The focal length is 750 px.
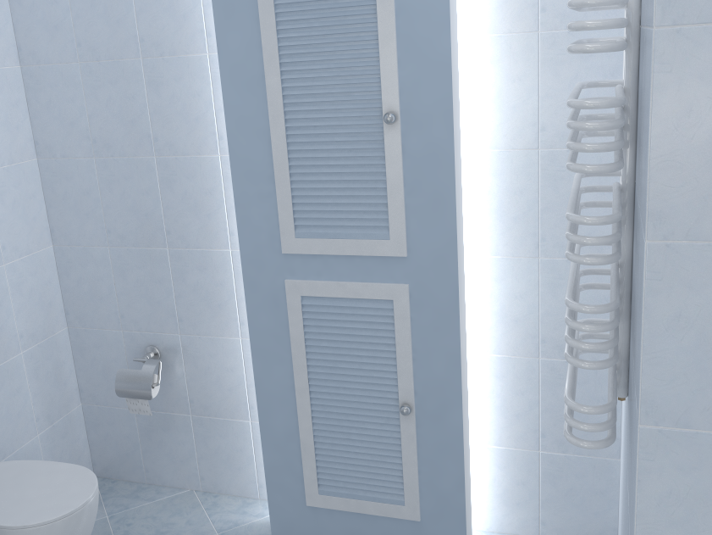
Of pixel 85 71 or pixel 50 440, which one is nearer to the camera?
pixel 85 71

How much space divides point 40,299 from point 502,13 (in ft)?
6.35

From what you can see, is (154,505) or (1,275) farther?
(154,505)

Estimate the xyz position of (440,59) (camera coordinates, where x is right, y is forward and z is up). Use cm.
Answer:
(23, 202, 56)

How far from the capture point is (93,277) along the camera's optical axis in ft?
9.36

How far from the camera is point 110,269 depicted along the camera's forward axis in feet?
9.24

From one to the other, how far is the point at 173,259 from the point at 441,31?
129 cm

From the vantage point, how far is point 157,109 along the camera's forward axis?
101 inches

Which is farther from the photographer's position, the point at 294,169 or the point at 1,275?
the point at 1,275

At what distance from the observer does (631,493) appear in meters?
1.53

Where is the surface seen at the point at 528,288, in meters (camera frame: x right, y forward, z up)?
(0.54, 2.34, -0.07)

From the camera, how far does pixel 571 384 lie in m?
1.65

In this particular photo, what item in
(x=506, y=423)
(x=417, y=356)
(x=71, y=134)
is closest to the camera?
(x=417, y=356)

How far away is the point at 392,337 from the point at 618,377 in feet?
2.38

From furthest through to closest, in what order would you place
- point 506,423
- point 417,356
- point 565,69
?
point 506,423 > point 417,356 > point 565,69

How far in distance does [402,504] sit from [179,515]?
92 centimetres

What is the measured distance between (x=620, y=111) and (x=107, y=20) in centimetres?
178

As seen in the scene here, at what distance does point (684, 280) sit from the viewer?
3.99ft

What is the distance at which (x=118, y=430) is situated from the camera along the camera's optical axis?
9.98 ft

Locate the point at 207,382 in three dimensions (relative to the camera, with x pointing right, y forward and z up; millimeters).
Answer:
(-556, 2832, -432)

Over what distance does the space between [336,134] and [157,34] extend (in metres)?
0.78

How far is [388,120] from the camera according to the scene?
6.80 ft

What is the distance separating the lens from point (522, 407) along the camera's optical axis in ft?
8.08
